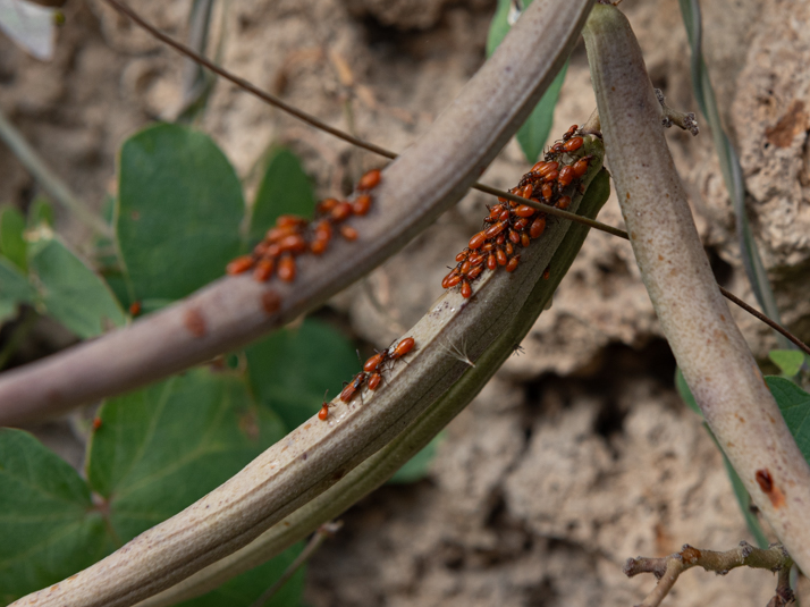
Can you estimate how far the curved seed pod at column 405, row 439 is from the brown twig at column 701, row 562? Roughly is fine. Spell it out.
Five centimetres.
